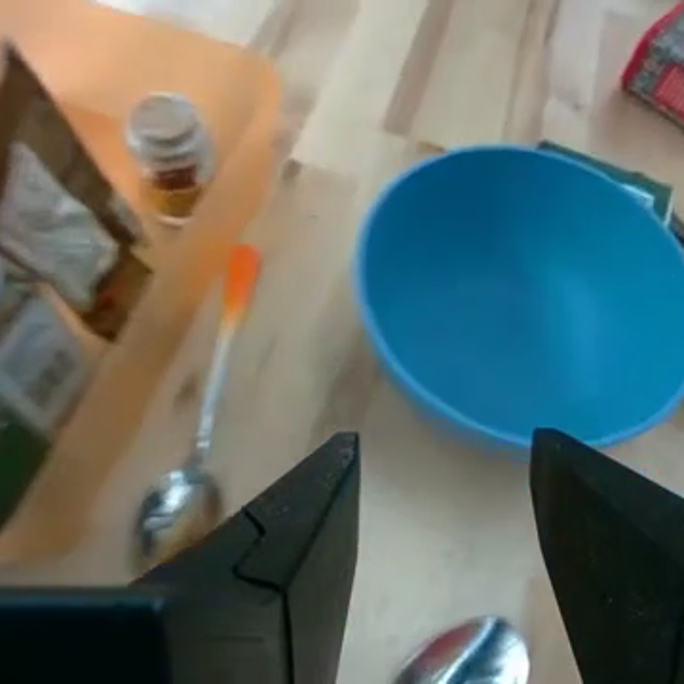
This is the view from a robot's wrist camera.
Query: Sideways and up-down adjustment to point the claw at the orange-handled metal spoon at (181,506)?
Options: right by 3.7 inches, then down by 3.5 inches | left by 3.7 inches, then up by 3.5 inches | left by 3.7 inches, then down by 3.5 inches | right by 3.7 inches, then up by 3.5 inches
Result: left by 3.7 inches, then down by 3.5 inches
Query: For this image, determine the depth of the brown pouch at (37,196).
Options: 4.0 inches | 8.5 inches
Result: 8.5 inches
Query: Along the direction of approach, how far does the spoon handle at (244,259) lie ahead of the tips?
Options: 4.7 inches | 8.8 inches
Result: 8.8 inches
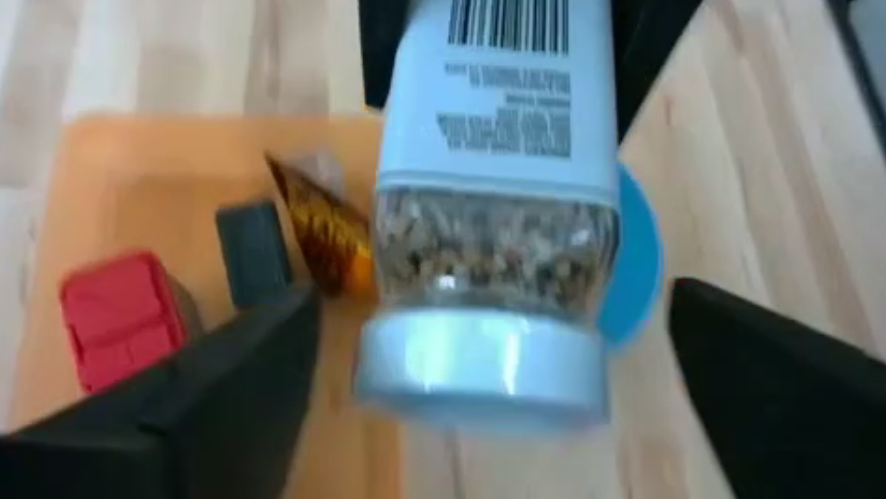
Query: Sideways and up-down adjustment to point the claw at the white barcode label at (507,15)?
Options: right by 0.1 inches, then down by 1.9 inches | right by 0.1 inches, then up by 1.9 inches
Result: right by 0.1 inches, then up by 1.9 inches
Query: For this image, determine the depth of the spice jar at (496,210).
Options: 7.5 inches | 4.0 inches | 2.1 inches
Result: 4.0 inches
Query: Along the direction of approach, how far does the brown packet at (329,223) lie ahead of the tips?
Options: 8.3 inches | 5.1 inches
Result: 8.3 inches
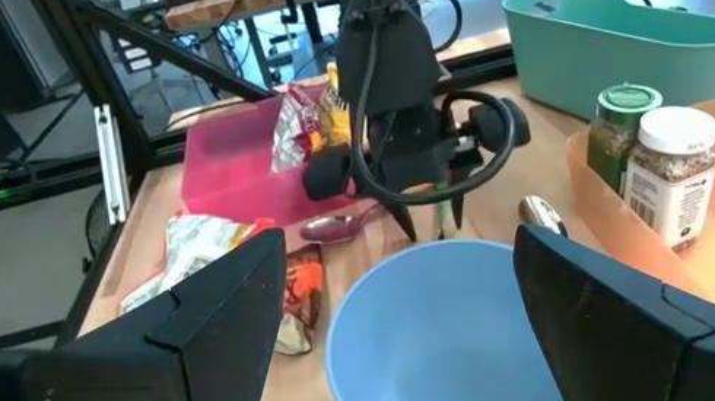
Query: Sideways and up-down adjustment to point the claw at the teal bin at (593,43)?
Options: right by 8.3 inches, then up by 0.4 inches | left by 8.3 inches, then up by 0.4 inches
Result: right by 8.3 inches, then up by 0.4 inches
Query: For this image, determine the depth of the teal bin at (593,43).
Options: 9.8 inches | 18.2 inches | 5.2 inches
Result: 18.2 inches
